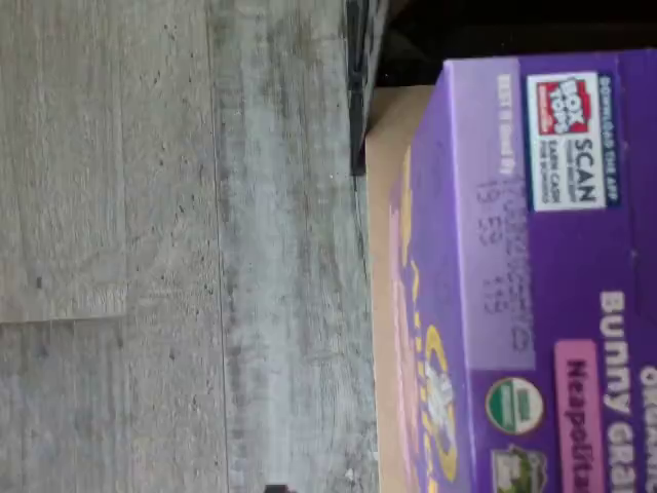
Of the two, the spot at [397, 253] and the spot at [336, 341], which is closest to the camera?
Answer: spot at [397, 253]
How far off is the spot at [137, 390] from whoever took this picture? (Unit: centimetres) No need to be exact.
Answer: 38
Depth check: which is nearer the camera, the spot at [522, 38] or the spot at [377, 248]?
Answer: spot at [522, 38]
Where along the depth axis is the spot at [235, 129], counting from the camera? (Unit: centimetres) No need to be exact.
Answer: 39
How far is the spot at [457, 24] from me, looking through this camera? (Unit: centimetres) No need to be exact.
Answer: 26
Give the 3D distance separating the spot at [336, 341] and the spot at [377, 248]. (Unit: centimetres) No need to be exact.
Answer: 9
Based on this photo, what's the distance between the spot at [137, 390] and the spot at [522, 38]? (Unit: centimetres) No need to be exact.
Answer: 29
